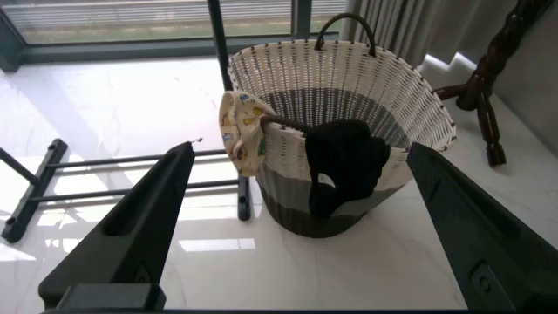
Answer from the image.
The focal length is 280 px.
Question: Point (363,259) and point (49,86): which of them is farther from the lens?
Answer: point (49,86)

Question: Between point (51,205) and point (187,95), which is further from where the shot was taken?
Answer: point (187,95)

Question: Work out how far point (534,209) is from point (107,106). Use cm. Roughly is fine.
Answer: 167

